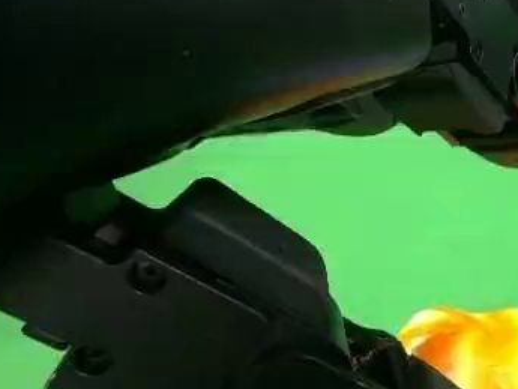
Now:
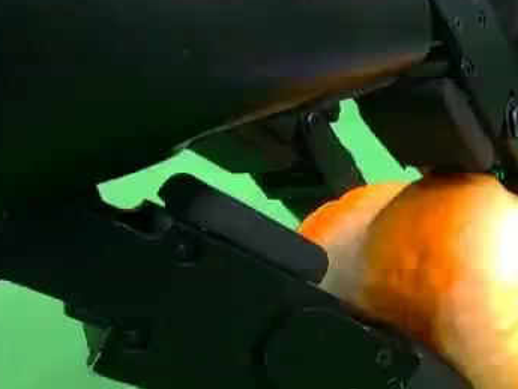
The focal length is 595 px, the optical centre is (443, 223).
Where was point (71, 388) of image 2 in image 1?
out of view
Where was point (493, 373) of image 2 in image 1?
out of view
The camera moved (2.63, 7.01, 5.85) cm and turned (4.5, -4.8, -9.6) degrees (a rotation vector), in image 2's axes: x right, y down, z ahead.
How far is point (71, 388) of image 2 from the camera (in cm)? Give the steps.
Same point in image 1: out of view, so can't triangulate
Depth ≈ 16.0 cm
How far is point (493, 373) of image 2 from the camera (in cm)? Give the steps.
Same point in image 1: out of view, so can't triangulate
Depth ≈ 11.2 cm
